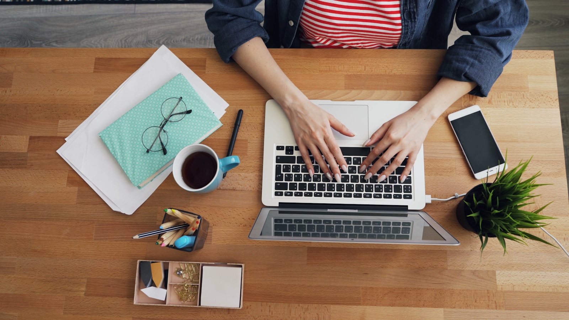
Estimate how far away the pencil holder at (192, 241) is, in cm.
75.1
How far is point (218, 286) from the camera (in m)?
0.746
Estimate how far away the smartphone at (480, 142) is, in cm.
81.3
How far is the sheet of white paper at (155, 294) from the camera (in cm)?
75.7
